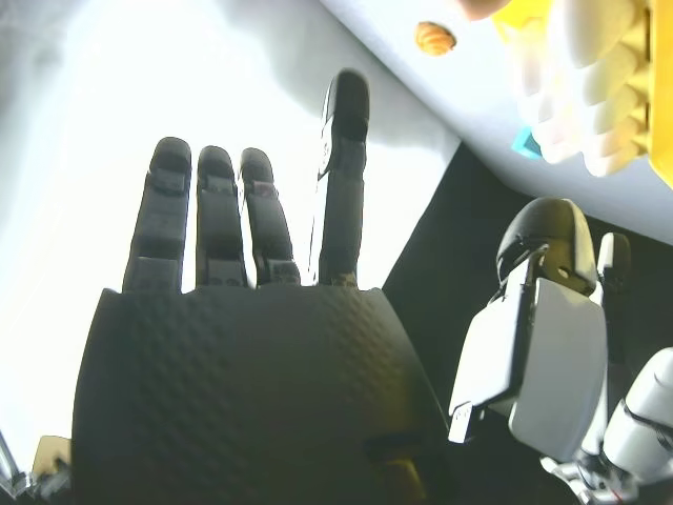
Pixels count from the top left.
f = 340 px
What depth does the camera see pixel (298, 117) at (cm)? ~42.9 cm
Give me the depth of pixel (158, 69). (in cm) ~33.5 cm
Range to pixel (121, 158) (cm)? ~34.6 cm
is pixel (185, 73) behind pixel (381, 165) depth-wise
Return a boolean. false
